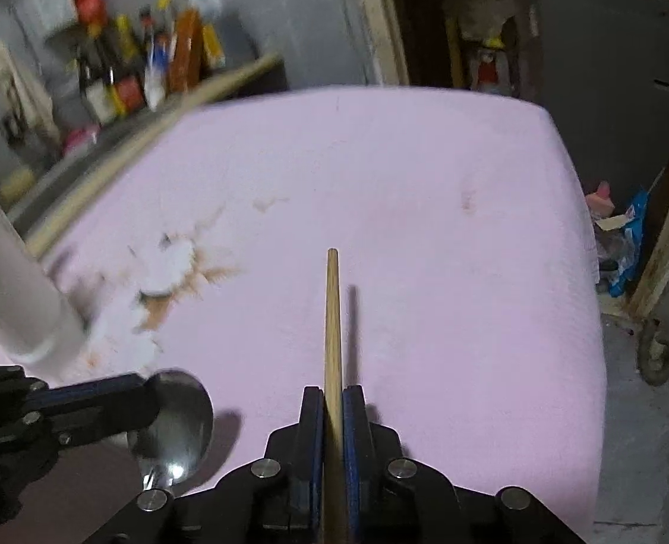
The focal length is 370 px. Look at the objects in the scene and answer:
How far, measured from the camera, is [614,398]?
69.9 centimetres

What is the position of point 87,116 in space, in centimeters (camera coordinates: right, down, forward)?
(-67.3, -44.6, 77.3)

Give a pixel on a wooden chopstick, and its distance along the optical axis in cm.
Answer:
(331, 333), 13.7 cm

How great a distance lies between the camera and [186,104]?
573 mm

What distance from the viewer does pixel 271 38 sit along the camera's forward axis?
685mm

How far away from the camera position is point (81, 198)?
404mm

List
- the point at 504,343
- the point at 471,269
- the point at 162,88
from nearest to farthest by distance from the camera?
the point at 504,343
the point at 471,269
the point at 162,88

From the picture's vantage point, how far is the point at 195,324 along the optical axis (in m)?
0.187

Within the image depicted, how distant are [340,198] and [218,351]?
0.120 m

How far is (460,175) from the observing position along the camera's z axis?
0.716 ft

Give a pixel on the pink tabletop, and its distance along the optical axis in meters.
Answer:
[419, 191], 0.215 meters

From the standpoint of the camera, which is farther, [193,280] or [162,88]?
[162,88]

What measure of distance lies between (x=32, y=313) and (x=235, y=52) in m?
0.691

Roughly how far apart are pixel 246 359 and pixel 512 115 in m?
0.289

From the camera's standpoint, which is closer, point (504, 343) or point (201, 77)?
point (504, 343)

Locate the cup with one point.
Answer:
(3, 286)

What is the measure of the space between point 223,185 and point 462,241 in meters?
0.196

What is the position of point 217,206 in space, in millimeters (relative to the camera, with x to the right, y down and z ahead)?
(-88, -51, 264)

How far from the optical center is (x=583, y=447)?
0.095 meters

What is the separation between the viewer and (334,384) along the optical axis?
0.392ft
